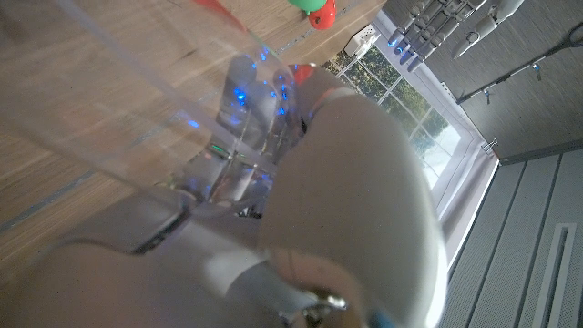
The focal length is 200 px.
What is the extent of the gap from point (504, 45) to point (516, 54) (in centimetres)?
10.5

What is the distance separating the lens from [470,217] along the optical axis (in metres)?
0.838

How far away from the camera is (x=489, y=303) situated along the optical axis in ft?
3.807

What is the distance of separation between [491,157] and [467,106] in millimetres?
1110

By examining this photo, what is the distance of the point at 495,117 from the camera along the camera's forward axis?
5.693 ft

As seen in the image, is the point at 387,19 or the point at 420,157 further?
the point at 387,19

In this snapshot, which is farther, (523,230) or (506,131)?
(506,131)

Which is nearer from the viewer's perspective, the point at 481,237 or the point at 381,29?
the point at 381,29

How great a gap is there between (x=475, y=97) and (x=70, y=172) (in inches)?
94.58

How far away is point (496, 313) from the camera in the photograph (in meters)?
1.109

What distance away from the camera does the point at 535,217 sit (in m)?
1.365

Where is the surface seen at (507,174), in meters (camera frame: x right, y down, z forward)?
(1.820, 0.023, 1.746)

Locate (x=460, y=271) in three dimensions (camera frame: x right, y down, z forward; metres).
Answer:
(1.126, 0.626, 1.389)

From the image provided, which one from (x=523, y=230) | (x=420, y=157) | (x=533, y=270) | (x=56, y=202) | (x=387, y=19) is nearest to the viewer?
(x=56, y=202)

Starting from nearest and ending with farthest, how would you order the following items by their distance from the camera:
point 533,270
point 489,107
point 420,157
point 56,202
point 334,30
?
point 56,202
point 334,30
point 420,157
point 533,270
point 489,107

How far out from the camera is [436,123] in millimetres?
944

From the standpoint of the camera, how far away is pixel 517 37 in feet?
4.533

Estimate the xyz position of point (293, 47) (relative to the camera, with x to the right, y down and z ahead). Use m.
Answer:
(-0.003, -0.289, 0.516)

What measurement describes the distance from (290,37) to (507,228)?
1881 mm

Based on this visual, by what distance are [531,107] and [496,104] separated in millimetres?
198

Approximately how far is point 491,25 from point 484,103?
1799 millimetres

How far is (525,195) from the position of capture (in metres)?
1.517

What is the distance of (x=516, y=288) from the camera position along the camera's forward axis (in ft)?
3.753
